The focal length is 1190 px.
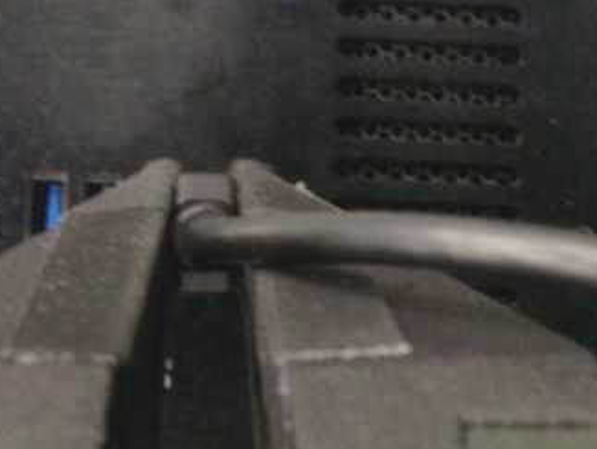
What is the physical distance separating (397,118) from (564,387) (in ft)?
0.335

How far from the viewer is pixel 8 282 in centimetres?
10.9

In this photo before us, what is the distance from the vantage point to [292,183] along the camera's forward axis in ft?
0.604

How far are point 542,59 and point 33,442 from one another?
12.9 centimetres

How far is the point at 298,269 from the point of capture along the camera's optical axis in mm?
119

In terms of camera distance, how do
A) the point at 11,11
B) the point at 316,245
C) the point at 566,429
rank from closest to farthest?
the point at 566,429 < the point at 316,245 < the point at 11,11

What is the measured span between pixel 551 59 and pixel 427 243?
0.293ft

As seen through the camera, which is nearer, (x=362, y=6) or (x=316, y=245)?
(x=316, y=245)

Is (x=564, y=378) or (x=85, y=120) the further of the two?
(x=85, y=120)

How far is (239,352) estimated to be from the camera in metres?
0.183

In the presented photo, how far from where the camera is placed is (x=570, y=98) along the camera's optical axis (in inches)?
7.51

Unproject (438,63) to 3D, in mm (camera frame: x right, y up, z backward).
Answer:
(22, 25, -188)

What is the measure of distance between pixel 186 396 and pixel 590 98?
7.8cm

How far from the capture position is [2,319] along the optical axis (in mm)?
99

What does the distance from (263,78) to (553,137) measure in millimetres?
47

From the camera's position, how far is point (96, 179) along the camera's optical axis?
7.07 inches

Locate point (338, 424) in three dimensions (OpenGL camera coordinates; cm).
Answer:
(0.3, -1.4, -8.4)

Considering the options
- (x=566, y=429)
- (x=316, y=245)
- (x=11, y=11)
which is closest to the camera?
(x=566, y=429)

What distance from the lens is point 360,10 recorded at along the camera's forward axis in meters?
0.188

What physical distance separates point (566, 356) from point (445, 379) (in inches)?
0.40

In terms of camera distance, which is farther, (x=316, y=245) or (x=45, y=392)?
(x=316, y=245)

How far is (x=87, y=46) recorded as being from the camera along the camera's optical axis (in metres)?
0.180

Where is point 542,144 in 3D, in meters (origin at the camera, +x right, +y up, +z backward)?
(0.038, 0.013, -0.190)
